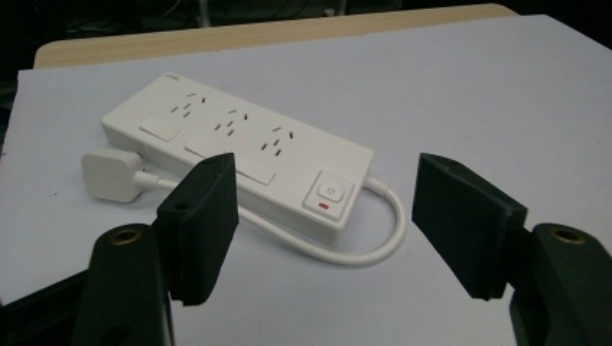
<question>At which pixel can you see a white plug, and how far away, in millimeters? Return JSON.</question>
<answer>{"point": [111, 173], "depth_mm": 216}</answer>
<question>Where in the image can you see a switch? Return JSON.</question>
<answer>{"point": [328, 195]}</answer>
